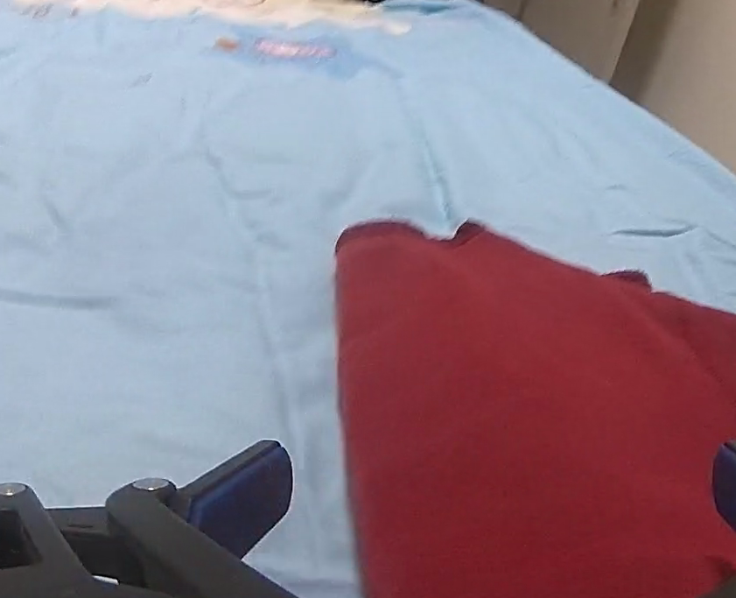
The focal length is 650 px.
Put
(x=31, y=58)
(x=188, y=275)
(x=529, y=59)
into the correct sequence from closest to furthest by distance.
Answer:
1. (x=188, y=275)
2. (x=31, y=58)
3. (x=529, y=59)

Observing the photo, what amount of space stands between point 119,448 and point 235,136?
1.081 ft

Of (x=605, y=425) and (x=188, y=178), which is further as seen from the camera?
(x=188, y=178)

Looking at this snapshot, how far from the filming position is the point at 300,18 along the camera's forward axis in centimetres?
112.9

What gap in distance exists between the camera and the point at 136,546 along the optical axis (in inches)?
3.29

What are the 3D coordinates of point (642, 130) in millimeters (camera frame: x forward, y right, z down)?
(777, 348, -219)

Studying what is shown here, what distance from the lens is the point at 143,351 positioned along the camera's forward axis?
25.9cm

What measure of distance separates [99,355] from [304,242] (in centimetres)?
14.7

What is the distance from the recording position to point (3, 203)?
1.071 ft

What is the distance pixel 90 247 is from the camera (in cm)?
31.5

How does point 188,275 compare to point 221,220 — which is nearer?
point 188,275

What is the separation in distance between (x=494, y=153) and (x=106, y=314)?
41.7 cm

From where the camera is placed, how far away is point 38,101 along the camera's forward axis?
1.543ft

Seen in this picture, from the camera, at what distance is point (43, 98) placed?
0.477 m

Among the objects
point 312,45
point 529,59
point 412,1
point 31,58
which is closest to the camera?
point 31,58

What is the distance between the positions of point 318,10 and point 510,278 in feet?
3.674

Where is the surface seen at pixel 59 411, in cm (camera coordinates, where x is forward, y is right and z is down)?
(21.9, -11.4, 4.0)

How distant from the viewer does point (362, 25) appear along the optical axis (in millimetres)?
1170

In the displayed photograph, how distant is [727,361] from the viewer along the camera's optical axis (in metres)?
0.300

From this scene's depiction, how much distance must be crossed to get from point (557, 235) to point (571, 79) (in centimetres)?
60.2

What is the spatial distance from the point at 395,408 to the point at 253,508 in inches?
4.49

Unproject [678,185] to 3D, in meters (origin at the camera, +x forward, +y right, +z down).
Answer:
(0.636, 0.325, -0.122)

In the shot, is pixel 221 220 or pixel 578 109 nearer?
pixel 221 220
